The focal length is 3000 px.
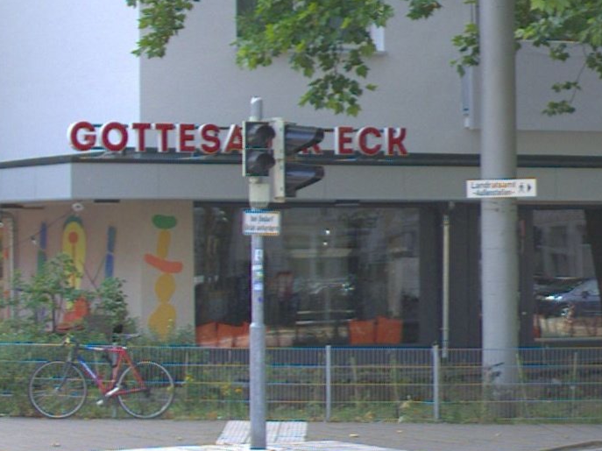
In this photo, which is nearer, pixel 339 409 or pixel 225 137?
pixel 339 409

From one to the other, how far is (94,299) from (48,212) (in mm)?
2309

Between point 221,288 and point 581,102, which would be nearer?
point 581,102

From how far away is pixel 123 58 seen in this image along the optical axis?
4546cm

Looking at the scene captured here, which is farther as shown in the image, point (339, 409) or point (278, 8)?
point (278, 8)

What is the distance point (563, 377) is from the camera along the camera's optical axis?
131 feet

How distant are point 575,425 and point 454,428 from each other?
1.71 meters

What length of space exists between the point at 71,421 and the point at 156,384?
1.77 metres

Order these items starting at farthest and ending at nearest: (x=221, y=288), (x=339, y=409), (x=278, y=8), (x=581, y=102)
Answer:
(x=221, y=288) > (x=581, y=102) > (x=278, y=8) > (x=339, y=409)

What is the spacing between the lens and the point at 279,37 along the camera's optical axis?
120 feet

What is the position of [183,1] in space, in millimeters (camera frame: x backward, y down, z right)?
(-38475, -2835, -1495)

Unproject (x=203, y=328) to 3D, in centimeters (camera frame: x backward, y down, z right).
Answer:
(-4423, 150, -142)

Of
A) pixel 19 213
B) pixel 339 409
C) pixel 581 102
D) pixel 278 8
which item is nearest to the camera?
pixel 339 409

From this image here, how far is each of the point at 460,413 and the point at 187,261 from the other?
11028 millimetres

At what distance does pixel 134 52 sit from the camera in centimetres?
4510

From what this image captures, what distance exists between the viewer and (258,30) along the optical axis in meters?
44.7

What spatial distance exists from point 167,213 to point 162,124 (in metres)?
2.38

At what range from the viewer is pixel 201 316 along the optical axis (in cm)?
4420

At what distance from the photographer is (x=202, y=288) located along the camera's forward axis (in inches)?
1741

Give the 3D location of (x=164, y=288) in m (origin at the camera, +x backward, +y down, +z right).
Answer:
(-44.09, 0.92, -2.00)

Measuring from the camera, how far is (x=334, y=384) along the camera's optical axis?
127ft

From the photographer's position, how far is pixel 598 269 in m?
52.4

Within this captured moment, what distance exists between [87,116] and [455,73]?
5.73 meters
